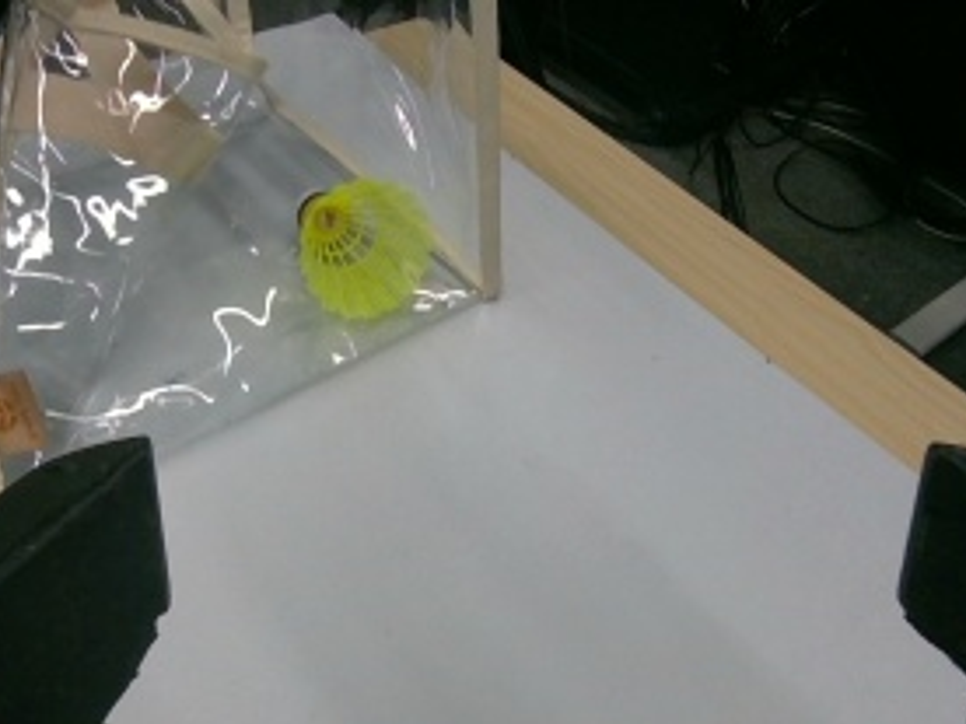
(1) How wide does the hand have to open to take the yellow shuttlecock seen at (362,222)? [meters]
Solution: 0.064
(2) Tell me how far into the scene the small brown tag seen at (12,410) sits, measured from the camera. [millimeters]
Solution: 288
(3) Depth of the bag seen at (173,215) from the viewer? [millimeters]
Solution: 362
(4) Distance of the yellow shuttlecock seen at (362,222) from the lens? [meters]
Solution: 0.369
